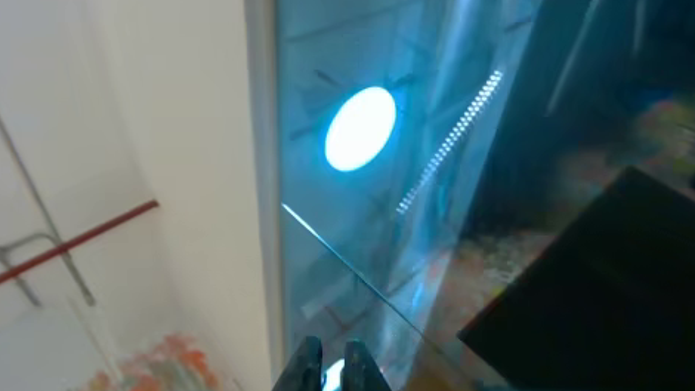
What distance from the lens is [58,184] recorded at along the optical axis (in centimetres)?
183.4

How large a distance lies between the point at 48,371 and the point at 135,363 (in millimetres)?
394

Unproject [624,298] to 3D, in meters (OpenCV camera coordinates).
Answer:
(0.458, 0.170, 0.800)

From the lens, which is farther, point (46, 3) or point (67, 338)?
point (67, 338)

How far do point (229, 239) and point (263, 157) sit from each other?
0.434 m

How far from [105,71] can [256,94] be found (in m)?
1.018

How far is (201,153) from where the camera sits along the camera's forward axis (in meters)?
1.233

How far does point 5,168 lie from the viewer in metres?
1.697

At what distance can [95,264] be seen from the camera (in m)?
2.166

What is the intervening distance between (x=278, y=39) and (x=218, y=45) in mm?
132

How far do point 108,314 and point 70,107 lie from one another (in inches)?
46.98

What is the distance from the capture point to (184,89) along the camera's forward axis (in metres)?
1.125

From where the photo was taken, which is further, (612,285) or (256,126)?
(256,126)

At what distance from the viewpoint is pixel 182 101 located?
1168 mm

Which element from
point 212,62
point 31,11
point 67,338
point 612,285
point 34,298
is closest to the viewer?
point 612,285

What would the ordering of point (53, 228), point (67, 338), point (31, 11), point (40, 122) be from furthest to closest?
1. point (67, 338)
2. point (53, 228)
3. point (40, 122)
4. point (31, 11)

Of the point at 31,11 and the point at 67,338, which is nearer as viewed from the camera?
the point at 31,11

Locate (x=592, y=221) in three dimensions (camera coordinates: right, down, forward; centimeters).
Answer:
(43.8, 4.6, 86.5)

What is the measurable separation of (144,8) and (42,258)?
4.664 feet

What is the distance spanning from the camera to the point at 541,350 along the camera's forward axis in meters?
0.872

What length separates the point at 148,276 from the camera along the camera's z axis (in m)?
2.389

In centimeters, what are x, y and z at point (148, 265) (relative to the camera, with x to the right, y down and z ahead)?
(-98.2, 34.6, 234.7)

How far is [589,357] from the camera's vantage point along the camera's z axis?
2.657 ft
